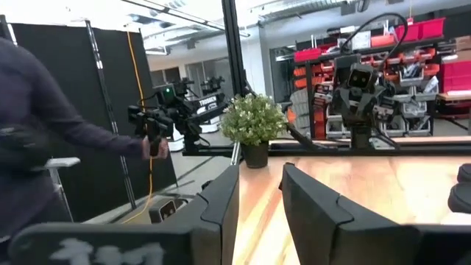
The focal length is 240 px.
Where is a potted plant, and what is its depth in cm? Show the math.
Location: (254, 118)
Edge pixels: (224, 114), (272, 139)
Size in the image = √((272 − 224)² + (139 − 114)²) = 54 px
Real size ≈ 15.3 cm
Depth = focal length × real size ÷ size in the image = 240 × 15.3 ÷ 54 = 68.0 cm
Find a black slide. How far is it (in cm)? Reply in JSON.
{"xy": [457, 191], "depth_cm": 30.9}
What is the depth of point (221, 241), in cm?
6.1
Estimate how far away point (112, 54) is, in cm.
227.2
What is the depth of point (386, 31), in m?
1.987
